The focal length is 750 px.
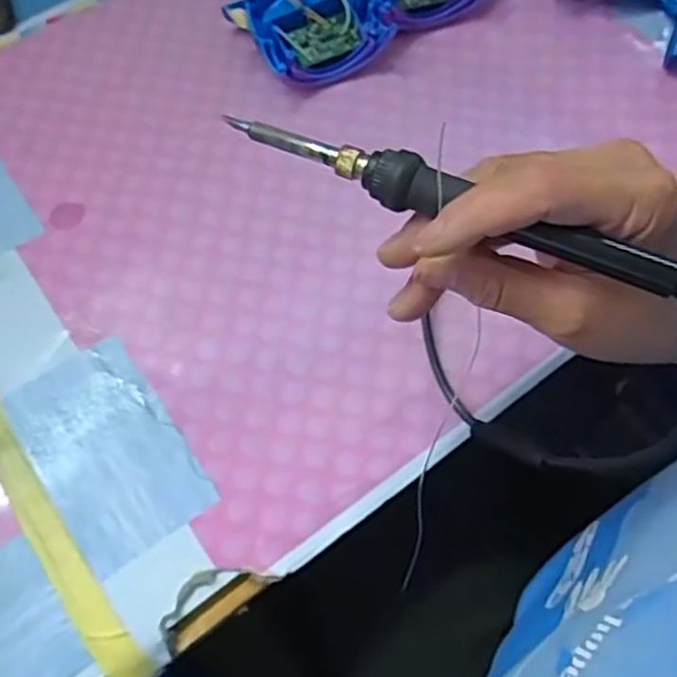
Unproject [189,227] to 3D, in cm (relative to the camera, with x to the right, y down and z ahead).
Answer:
(-8.7, -6.5, 43.1)

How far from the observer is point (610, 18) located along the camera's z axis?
0.496m

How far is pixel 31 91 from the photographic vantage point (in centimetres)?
46.9

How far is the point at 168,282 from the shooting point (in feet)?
1.359

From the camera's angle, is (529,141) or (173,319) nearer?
(173,319)

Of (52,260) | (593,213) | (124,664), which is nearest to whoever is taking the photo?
(593,213)

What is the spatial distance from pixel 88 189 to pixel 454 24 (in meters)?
0.271

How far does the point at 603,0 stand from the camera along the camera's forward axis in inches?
19.49

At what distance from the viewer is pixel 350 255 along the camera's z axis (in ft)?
1.409

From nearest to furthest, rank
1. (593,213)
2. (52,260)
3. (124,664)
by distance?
(593,213) → (124,664) → (52,260)

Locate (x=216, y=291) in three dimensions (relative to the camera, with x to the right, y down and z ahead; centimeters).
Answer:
(-6.9, -2.7, 41.7)

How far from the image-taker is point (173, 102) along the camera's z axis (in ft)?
1.544

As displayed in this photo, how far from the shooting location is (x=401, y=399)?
39.6cm

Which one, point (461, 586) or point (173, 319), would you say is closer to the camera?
point (173, 319)

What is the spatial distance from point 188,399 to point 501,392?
0.164 m

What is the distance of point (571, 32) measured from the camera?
0.497m

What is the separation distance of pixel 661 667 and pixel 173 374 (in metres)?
0.254

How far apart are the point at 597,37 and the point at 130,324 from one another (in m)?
0.358

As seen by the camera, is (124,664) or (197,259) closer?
(124,664)

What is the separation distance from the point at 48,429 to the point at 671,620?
28.8 cm

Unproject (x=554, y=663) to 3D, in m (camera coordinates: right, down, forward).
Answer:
(0.080, 0.120, 0.289)

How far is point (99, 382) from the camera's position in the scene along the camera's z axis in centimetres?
38.9

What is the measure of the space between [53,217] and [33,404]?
0.117 m
